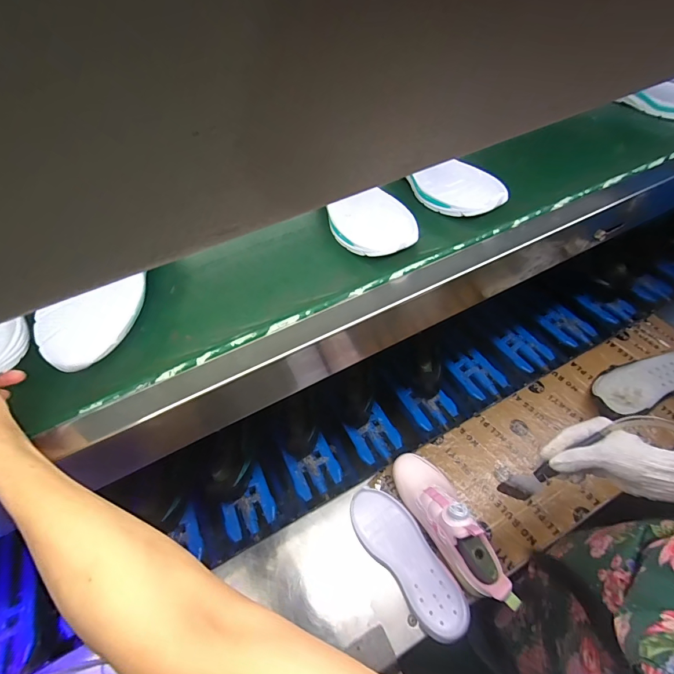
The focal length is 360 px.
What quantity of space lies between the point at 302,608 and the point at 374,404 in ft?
1.256

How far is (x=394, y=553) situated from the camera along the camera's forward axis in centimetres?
58.5

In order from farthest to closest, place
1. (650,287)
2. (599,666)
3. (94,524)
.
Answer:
1. (650,287)
2. (599,666)
3. (94,524)

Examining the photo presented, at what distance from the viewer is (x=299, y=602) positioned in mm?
572

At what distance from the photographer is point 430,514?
21.97 inches

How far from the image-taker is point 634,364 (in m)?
0.718

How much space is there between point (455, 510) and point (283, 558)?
0.297m

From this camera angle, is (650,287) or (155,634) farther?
(650,287)

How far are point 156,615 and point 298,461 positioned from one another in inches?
20.46

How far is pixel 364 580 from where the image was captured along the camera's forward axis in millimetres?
585

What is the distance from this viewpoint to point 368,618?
1.817 ft

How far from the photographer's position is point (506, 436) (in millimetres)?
686

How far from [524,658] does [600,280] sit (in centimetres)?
78.6

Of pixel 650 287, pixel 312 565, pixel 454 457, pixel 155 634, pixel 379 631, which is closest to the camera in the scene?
pixel 155 634

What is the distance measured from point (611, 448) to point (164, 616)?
19.05 inches

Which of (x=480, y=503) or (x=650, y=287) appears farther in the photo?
(x=650, y=287)

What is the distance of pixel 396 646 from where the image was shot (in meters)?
0.528

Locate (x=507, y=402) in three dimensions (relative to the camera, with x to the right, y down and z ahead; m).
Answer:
(0.350, 0.134, 0.729)

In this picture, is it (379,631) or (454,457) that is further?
(454,457)

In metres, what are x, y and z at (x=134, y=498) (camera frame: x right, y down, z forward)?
(-0.347, 0.277, 0.645)

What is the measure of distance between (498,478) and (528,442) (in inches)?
3.61

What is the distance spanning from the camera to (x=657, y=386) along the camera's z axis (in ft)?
2.254

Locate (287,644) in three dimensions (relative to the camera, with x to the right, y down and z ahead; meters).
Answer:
(-0.028, 0.177, 0.215)
